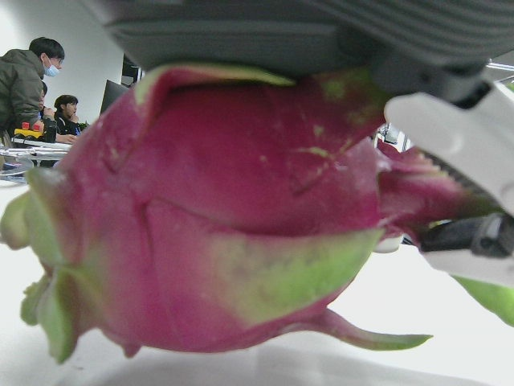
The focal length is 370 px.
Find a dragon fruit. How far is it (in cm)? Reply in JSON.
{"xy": [218, 207], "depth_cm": 9.0}
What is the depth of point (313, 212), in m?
0.094
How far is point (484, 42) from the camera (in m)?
0.067
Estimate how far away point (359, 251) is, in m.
0.098
